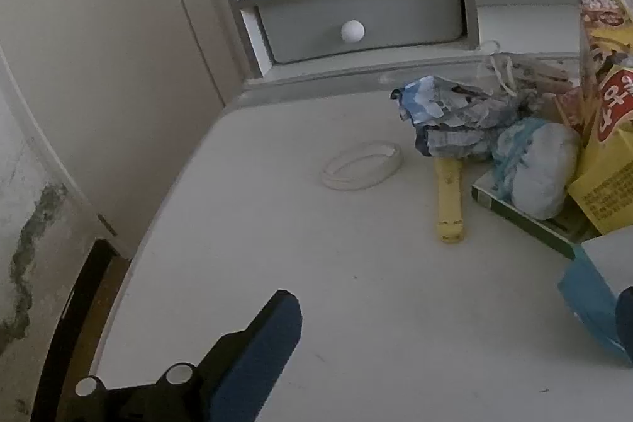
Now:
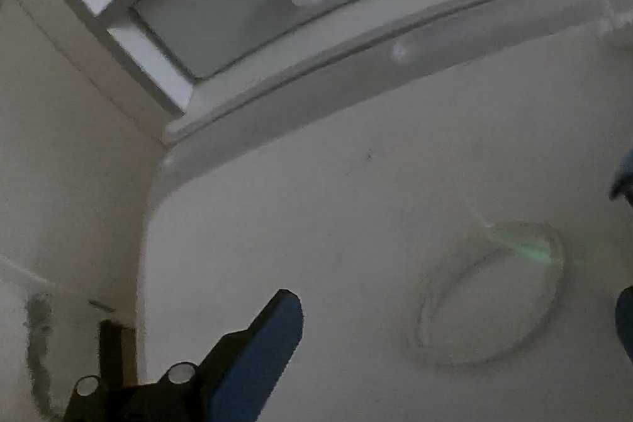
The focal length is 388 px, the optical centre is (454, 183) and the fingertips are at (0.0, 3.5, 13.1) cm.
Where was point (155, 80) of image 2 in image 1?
[254, 52]
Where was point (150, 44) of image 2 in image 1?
[258, 30]
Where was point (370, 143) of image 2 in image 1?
[349, 109]
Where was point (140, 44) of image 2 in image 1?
[253, 28]
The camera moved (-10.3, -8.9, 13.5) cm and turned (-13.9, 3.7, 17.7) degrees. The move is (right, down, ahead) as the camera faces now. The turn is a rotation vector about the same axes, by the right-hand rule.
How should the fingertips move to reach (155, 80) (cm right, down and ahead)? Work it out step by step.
In image 1: (254, 52)
Lens distortion: too large to triangulate
Depth by eye: about 19.1 cm
Right of the camera: about -19.6 cm
Down from the camera: about -6.7 cm
Offset = (right, down, depth) - fingertips = (-19.6, -6.7, 19.1) - (0.0, 3.5, 13.1) = (-19.6, -10.2, 6.0) cm
Would closing now pinch that exact spot? no
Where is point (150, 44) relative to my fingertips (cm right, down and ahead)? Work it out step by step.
In image 1: (258, 30)
Lens distortion: too large to triangulate
Depth by eye: about 18.3 cm
Right of the camera: about -20.0 cm
Down from the camera: about -9.1 cm
Offset = (right, down, depth) - fingertips = (-20.0, -9.1, 18.3) - (0.0, 3.5, 13.1) = (-20.0, -12.6, 5.2) cm
Would closing now pinch that exact spot? no
